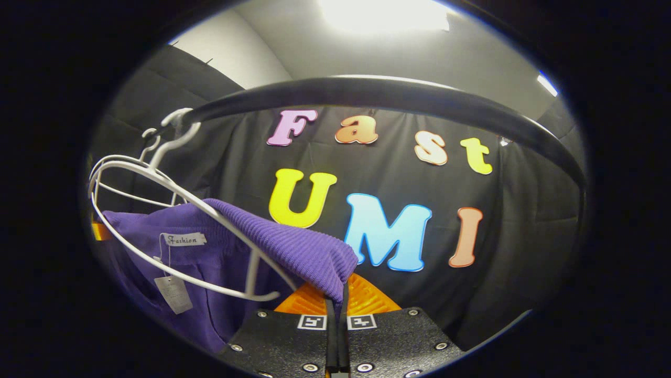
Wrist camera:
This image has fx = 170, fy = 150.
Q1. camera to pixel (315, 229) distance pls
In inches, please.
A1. 26.5 in

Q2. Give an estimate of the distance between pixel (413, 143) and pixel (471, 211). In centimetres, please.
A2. 46.5 cm

